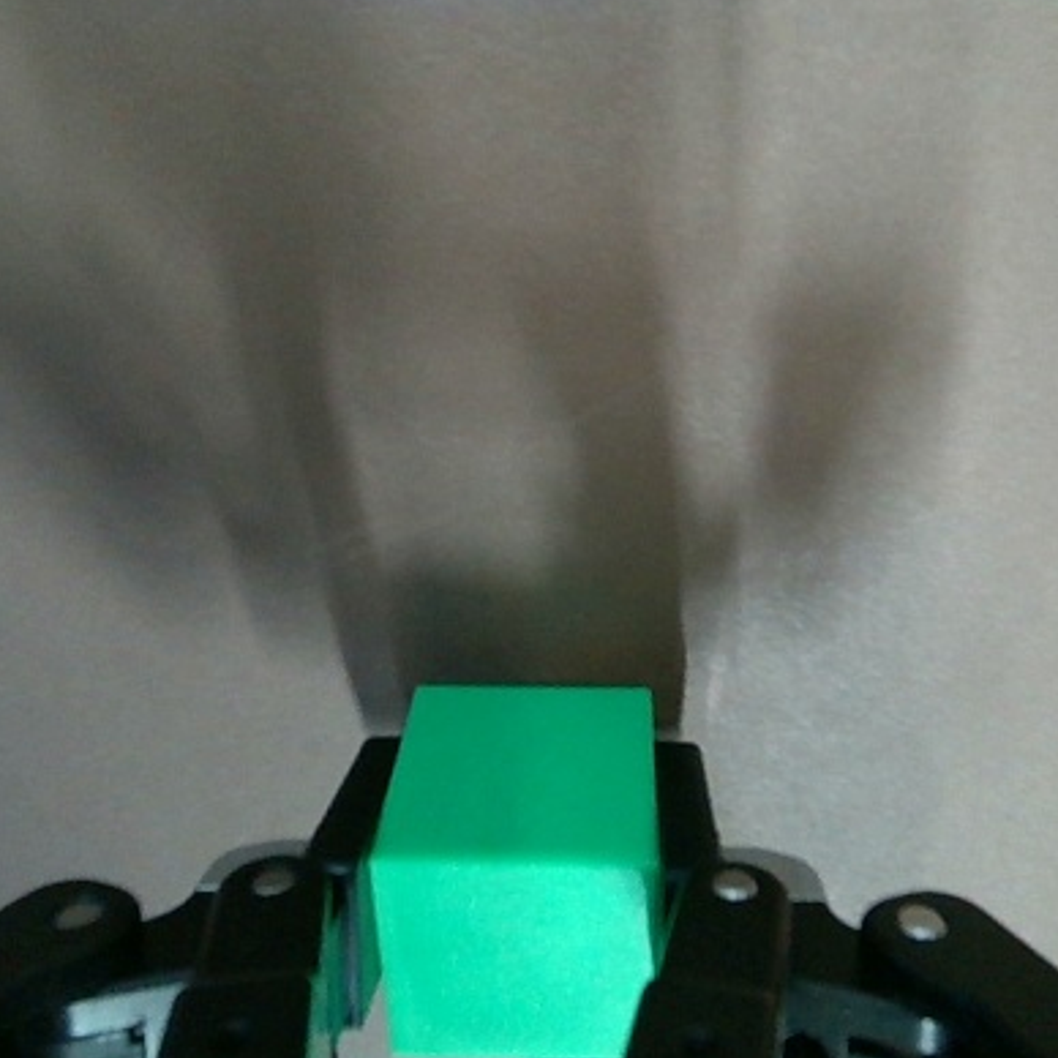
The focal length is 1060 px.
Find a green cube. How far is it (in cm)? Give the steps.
Position in the image: (522, 906)
Edges: (369, 873), (661, 873)
Span in the image = 661 - 369 = 292 px
Actual span ≈ 3.3 cm
Distance = focal length × actual span / span in the image = 1060 × 3.3 / 292 = 12.0 cm
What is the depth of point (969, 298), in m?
0.129
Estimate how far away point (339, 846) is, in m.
0.128
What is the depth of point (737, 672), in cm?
15.3
